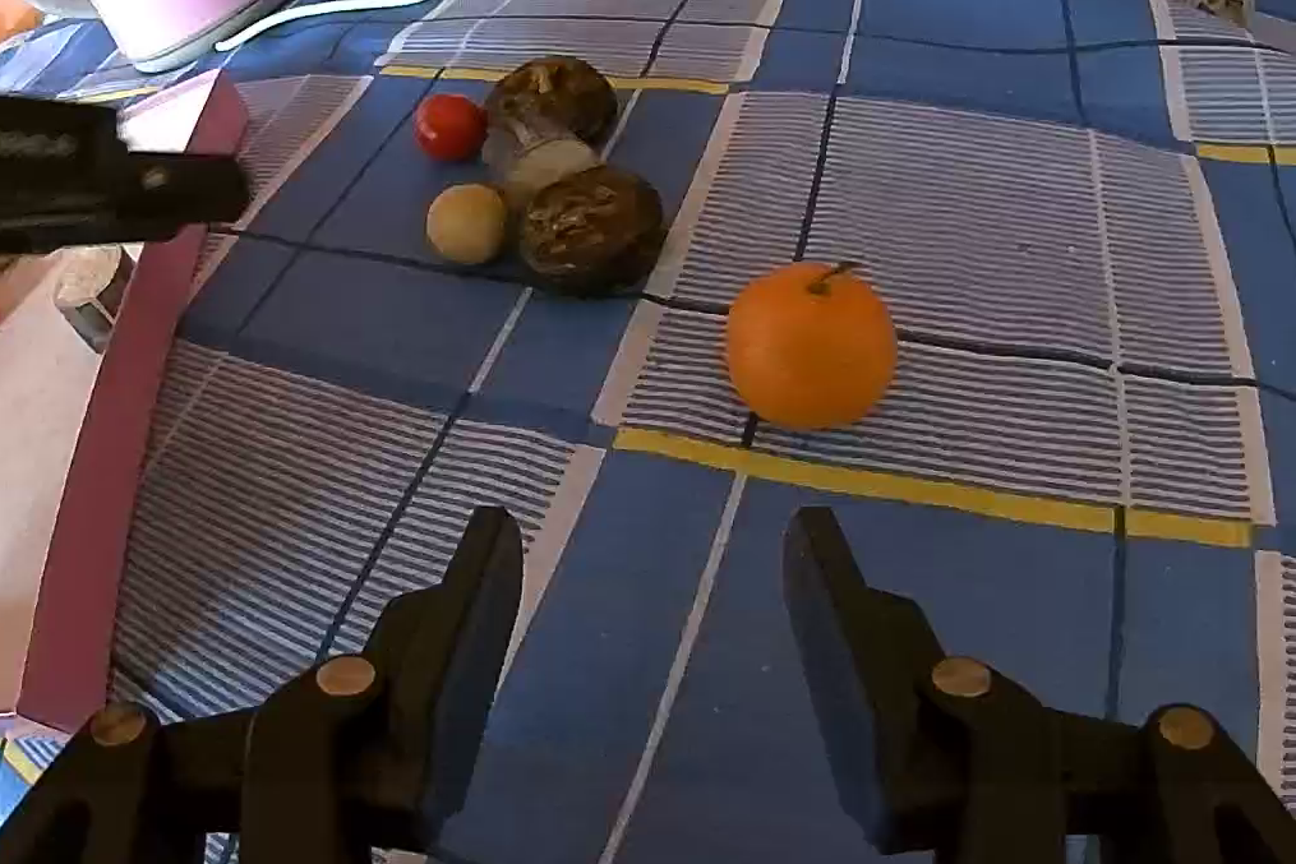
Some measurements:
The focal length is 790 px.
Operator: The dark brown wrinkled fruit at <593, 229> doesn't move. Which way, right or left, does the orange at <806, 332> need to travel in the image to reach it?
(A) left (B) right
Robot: (A)
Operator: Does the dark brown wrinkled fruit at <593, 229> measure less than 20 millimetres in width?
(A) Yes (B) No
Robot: (B)
